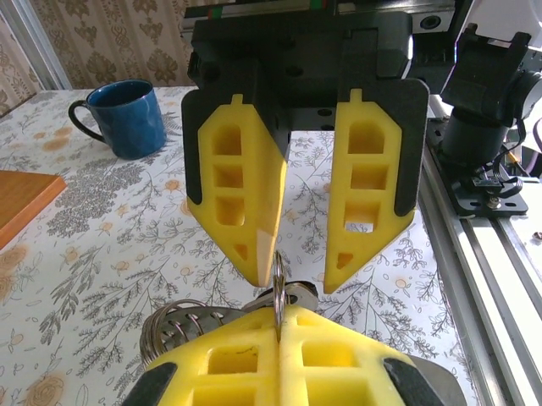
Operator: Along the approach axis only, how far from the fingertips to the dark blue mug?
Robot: 35.7 cm
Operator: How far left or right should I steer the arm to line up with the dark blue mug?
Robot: left: 19.3 cm
